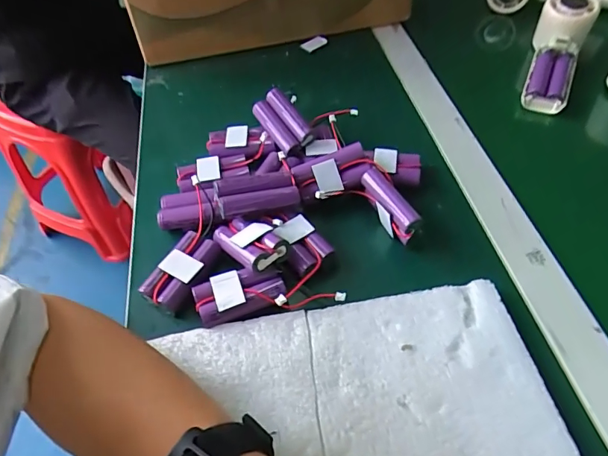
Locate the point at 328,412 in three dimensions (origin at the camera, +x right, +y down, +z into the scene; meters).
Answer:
(0.015, 0.116, 0.282)

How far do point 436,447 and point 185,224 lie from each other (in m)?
0.250

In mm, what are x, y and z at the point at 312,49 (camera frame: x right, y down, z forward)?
(11, -228, 575)

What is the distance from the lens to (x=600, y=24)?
0.608 m

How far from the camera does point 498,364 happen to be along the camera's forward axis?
29.6 cm

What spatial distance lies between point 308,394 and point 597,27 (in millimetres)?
631

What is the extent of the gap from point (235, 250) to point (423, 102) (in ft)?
0.901

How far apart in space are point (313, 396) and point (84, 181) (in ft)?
3.197

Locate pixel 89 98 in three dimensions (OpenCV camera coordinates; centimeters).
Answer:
(-40.0, -24.1, 83.2)

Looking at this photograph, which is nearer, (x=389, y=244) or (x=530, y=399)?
(x=530, y=399)

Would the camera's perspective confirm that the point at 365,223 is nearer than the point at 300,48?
Yes

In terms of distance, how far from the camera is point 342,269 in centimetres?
36.4

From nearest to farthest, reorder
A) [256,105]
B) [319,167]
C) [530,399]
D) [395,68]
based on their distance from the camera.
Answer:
[530,399] → [319,167] → [256,105] → [395,68]

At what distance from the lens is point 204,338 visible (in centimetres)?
32.2

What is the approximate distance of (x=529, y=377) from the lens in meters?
0.294

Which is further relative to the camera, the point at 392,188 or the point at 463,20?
the point at 463,20

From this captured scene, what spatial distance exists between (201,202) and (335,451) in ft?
0.726

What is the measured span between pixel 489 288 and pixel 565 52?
1.083ft

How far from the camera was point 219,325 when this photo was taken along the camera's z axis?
32.7 centimetres

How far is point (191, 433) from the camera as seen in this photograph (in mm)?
222

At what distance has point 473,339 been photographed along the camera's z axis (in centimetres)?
30.8

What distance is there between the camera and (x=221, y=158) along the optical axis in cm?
43.2

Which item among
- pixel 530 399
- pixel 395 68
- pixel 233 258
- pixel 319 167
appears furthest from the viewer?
pixel 395 68
